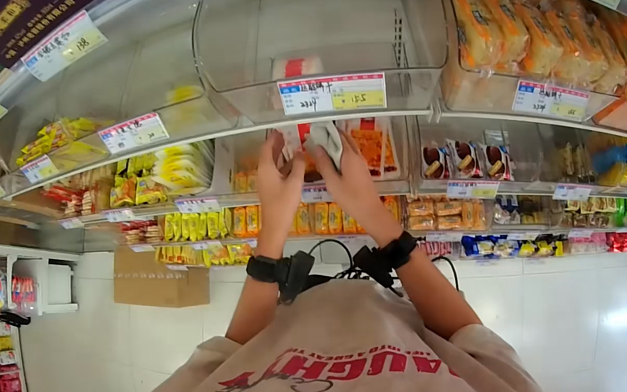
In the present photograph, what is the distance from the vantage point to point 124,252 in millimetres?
1495

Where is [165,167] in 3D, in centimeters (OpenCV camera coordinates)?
(-28.4, -6.3, 57.1)

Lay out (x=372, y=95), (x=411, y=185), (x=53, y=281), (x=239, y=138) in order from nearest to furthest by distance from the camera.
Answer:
(x=372, y=95) < (x=411, y=185) < (x=239, y=138) < (x=53, y=281)

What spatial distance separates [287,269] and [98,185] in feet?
1.989

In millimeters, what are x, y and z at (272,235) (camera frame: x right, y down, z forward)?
(-58, 55, 442)

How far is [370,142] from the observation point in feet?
2.158

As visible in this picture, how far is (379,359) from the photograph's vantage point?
11.25 inches

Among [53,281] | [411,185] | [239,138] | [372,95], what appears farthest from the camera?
[53,281]

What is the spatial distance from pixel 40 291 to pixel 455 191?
248.1cm

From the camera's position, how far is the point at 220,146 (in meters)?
0.653

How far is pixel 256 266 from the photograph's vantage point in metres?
0.441

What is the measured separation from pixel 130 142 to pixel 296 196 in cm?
24.5

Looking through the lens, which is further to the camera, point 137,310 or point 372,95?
point 137,310

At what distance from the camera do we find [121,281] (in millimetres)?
1409

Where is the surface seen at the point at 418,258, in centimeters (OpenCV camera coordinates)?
(14.8, 8.4, 42.4)

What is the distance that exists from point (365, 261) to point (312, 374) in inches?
8.38

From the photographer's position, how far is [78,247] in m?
1.878

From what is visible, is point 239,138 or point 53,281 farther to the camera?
point 53,281

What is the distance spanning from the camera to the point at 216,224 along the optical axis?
91.4cm

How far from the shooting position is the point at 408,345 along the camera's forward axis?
1.044ft

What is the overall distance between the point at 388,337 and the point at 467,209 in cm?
59.4

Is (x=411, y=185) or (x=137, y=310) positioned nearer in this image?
(x=411, y=185)

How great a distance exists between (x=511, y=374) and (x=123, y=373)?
257.3 cm
